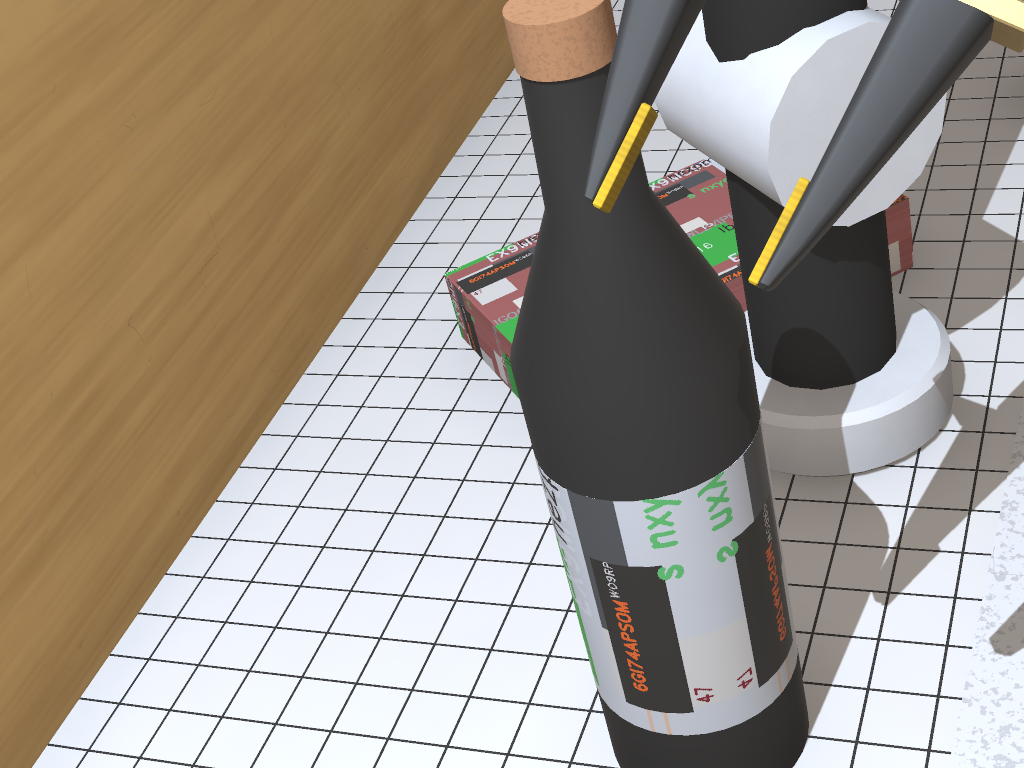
**Question:** Identify whichever of point (728,757) and the bottle at (648,440) lies farther from the camera. Tell me briefly.
**Answer:** I'd go with point (728,757).

**Question:** I want the one farther from the camera, point (613,523) or point (424,661). Tell me briefly.
**Answer:** I think point (424,661).

**Question:** How far apart, point to point, are the bottle at (648,440) and point (613,523)? Tell me briefly.
**Answer:** The distance is about 3.7 cm.

**Question:** How far off is point (814,618) from whoever took this picture? Tell me briefly.
**Answer:** Around 64.5 cm.

**Question:** how about point (755,332), is it farther than 180 cm from the camera
**Answer:** No.

**Question:** In this picture, how far from the camera is point (821,129)? Tell me briefly.
**Answer:** Around 61.3 cm.

**Question:** Can you tell if point (882,196) is more than 40 cm away from the camera?
**Answer:** Yes.

